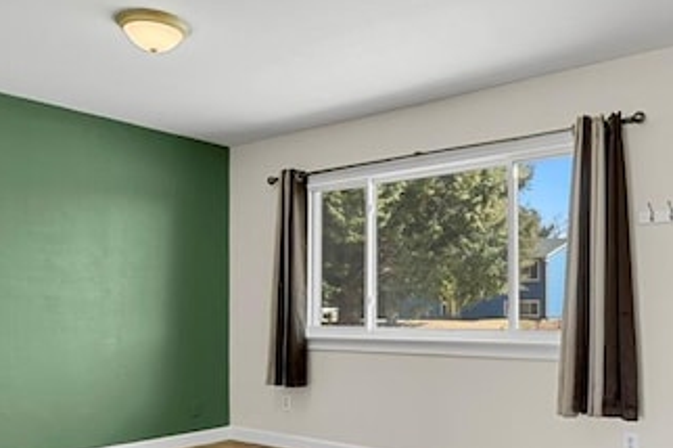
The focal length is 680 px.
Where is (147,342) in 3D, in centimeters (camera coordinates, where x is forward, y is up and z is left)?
(523, -89, 138)

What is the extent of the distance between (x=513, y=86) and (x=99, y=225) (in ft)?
9.78

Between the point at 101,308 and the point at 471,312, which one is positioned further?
the point at 101,308

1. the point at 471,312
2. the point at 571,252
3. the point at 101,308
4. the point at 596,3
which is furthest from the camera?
the point at 101,308

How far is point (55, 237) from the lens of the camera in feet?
15.9

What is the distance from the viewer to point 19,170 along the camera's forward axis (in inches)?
186

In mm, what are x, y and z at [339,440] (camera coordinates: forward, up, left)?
(4826, -1564, -27)

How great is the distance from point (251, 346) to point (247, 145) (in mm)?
1633

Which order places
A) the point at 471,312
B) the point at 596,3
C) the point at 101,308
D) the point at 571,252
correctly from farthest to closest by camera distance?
1. the point at 101,308
2. the point at 471,312
3. the point at 571,252
4. the point at 596,3

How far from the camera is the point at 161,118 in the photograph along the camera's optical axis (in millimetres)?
5166

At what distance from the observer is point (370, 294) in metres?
4.89

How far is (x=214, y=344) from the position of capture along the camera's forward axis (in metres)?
5.62

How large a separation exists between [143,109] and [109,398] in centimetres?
201

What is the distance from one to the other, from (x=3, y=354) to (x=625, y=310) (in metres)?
3.76

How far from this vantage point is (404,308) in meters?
4.68

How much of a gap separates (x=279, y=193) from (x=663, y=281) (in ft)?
9.74

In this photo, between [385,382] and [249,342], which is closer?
[385,382]

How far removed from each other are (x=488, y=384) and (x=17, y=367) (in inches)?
117

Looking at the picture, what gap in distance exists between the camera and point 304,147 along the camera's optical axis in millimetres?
5373

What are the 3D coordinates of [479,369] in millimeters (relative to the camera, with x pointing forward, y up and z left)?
(4074, -898, -886)

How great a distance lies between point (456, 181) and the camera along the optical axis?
4463 mm

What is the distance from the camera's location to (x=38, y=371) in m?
4.66

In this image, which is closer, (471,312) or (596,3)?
(596,3)
